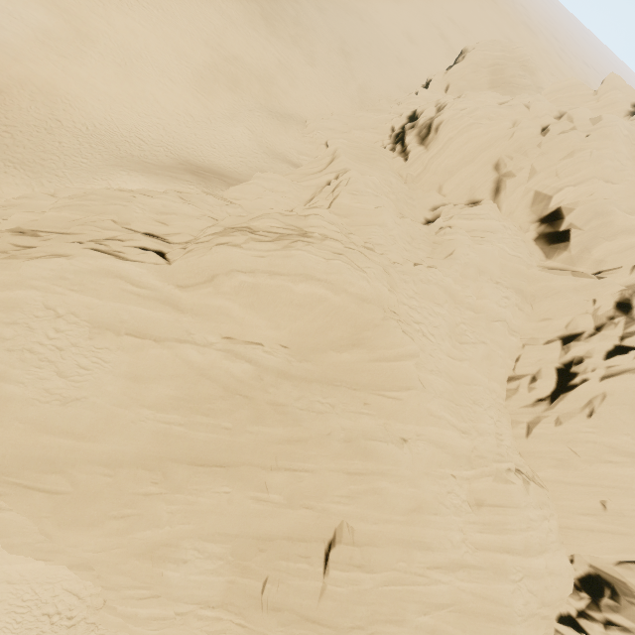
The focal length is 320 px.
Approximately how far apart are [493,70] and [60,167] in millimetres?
49555

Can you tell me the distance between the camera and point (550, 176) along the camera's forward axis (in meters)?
19.3

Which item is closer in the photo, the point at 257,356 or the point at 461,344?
the point at 257,356

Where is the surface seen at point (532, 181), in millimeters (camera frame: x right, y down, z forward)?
(13521, -8587, 19984)

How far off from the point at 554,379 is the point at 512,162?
14.0 m

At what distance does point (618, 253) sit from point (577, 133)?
298 inches

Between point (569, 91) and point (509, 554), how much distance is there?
37374 mm

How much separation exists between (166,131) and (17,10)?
1210cm

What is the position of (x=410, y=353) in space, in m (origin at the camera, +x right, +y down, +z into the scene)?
(3.76, 1.47, 12.88)

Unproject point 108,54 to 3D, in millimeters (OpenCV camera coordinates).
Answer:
(-17627, -22233, 26797)

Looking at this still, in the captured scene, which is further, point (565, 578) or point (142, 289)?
point (565, 578)

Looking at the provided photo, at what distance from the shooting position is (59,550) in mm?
16172

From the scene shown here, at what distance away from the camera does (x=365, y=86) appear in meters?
51.1

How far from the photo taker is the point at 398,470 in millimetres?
12680

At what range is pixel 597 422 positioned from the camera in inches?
626

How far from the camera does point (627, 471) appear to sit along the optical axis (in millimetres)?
15406

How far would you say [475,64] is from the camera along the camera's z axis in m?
41.6

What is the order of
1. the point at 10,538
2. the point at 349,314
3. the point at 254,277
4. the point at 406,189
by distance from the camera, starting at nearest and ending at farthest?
the point at 254,277, the point at 349,314, the point at 10,538, the point at 406,189

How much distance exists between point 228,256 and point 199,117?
26.2 metres

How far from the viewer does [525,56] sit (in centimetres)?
4141

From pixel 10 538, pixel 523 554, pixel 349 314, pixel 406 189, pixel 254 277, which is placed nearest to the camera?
pixel 254 277

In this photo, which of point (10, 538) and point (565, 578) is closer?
point (565, 578)

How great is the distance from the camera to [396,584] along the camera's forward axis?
43.5ft
